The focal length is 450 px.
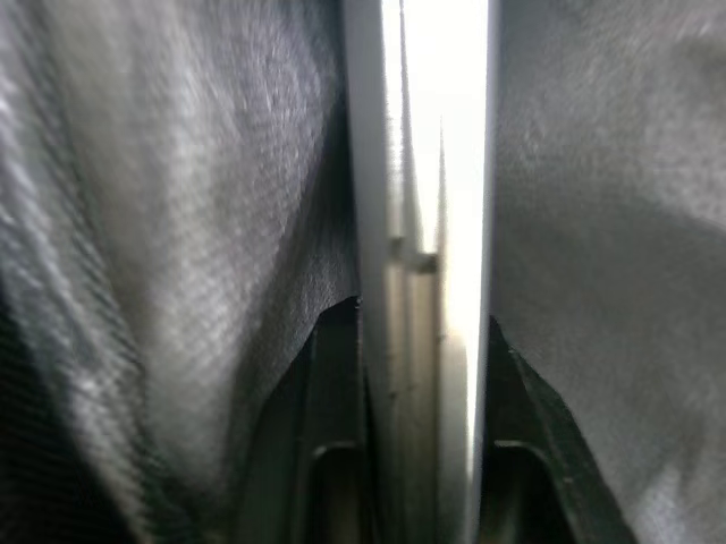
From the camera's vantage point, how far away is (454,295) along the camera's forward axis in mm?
57

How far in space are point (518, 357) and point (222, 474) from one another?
5.0 cm

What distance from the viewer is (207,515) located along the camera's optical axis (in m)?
0.06

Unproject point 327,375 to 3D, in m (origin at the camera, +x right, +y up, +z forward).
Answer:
(-0.005, -0.016, 0.066)

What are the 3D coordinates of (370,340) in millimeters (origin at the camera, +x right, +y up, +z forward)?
(1, -10, 64)

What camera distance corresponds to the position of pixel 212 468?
62mm

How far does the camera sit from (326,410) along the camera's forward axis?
0.212 feet

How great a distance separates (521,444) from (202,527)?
0.05 m

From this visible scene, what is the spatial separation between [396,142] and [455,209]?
1.2cm

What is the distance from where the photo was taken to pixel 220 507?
0.06 meters

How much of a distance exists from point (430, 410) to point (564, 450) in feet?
0.06

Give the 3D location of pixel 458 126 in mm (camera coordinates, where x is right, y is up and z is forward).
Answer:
(13, 19, 57)

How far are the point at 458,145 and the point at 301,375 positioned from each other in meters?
0.04

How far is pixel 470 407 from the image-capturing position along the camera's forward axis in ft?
0.20

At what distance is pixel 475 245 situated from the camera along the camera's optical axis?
6.2 cm

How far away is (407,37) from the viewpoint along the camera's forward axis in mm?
54

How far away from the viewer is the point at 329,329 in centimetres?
7.0

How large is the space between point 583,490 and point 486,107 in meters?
0.05
